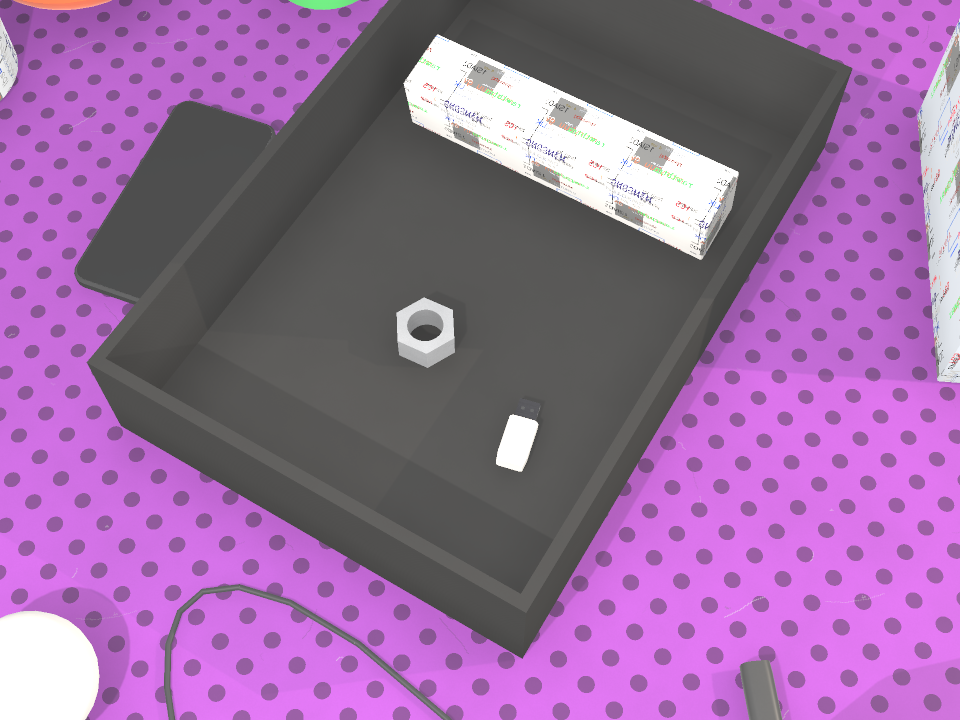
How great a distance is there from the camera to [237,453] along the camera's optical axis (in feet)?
2.235

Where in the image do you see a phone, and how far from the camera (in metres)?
[170,197], 0.828 metres

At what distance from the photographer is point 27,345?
0.789m

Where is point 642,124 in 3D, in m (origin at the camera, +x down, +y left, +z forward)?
(-0.149, -0.103, 0.860)

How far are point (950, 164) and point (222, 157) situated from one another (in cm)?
43.5

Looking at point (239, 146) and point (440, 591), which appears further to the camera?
point (239, 146)

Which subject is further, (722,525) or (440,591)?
(722,525)

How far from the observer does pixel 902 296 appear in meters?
0.802

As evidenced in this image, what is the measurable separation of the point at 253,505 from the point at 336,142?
0.758ft

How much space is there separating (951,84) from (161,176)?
475mm

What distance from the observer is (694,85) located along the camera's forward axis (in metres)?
0.863

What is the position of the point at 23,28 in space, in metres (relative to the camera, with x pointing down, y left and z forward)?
(-0.220, 0.303, 0.904)

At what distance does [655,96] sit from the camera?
871 millimetres

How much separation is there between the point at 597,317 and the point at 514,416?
85 millimetres

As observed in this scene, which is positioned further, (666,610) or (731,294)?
(731,294)

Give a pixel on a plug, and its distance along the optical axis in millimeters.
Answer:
[518,436], 747 millimeters

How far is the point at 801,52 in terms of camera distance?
79.4 cm

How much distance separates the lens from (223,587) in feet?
2.345

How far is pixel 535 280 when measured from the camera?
0.805 metres
